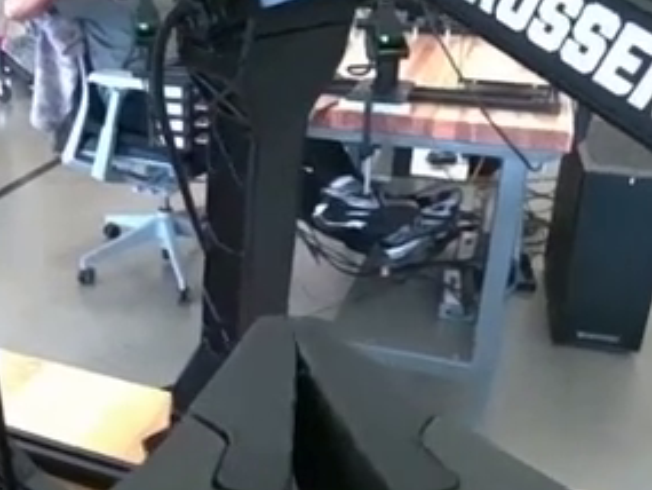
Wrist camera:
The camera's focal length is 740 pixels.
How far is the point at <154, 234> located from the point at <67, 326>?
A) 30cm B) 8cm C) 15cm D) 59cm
D
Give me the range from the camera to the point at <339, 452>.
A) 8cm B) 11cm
A
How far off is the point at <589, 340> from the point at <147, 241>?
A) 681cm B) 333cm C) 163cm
C
